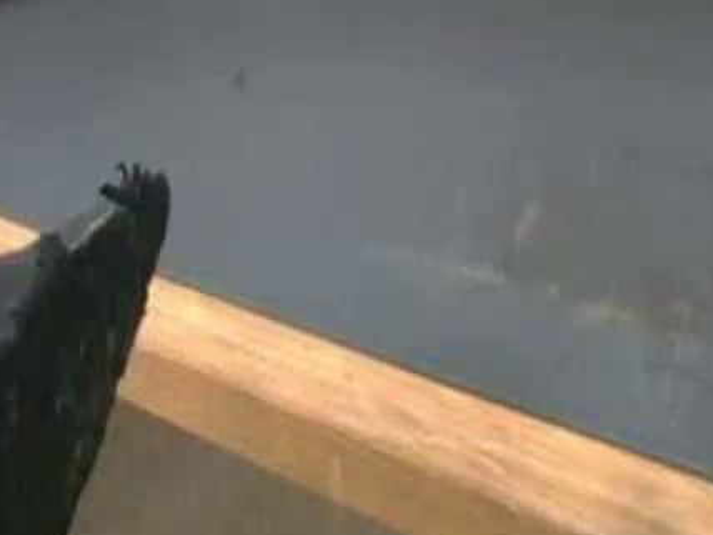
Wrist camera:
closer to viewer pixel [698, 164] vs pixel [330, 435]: Pixel [330, 435].
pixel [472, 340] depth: 204 mm.
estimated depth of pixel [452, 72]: 283 mm.
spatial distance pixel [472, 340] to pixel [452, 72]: 103 mm.
